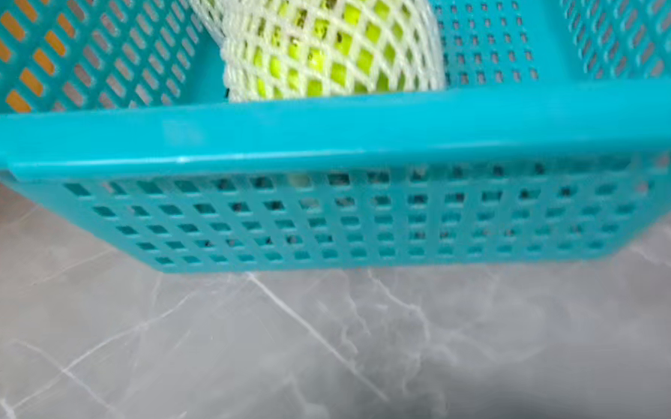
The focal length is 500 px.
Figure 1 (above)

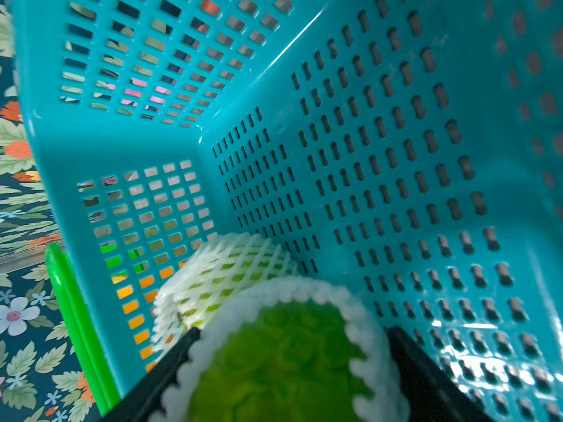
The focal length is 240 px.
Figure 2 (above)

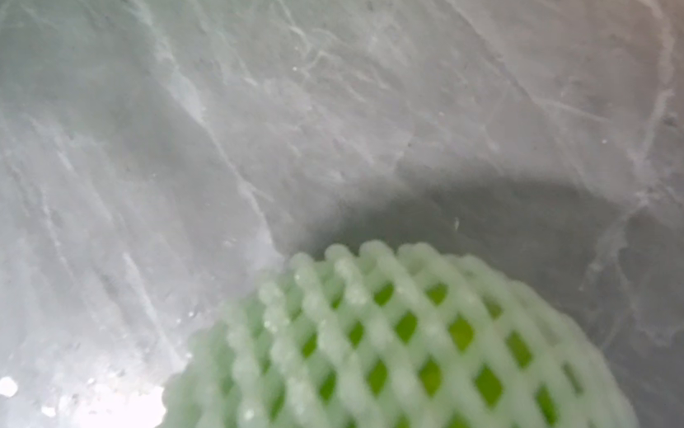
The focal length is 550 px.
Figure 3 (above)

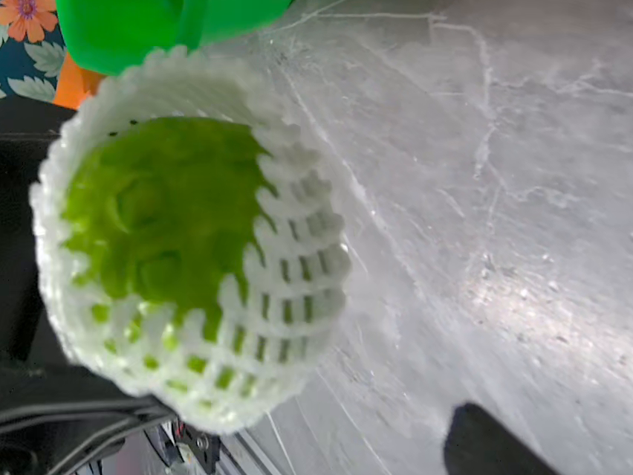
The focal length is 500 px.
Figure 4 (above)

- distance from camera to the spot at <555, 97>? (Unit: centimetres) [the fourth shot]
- 21.9 cm
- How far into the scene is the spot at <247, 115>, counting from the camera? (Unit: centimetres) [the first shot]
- 10.8 cm
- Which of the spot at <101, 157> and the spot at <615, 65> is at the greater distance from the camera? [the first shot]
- the spot at <615, 65>
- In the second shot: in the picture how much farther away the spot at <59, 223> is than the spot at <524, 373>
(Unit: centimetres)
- 5.5 cm
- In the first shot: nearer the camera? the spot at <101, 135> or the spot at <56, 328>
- the spot at <101, 135>
